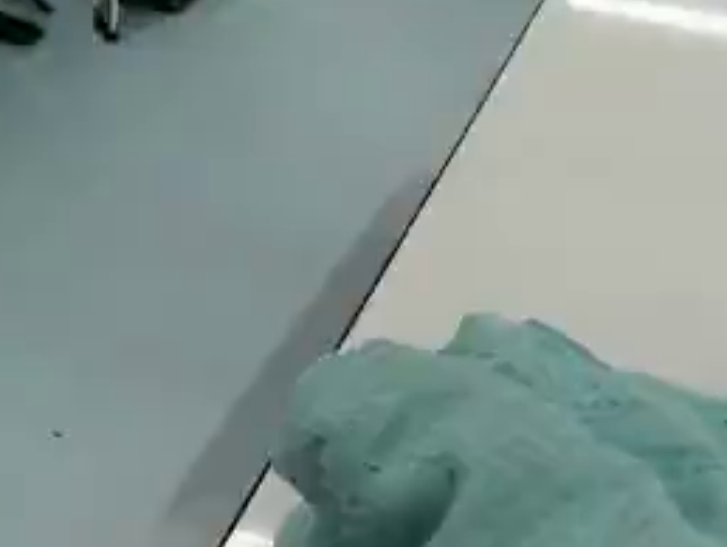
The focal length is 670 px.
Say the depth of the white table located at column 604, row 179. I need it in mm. 320 mm.
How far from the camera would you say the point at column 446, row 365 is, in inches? 6.6 in.
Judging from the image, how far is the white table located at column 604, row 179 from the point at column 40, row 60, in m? 2.197 m.
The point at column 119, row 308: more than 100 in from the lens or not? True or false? False.
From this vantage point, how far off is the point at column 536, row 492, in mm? 137 mm.
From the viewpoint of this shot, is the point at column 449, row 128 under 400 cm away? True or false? True.
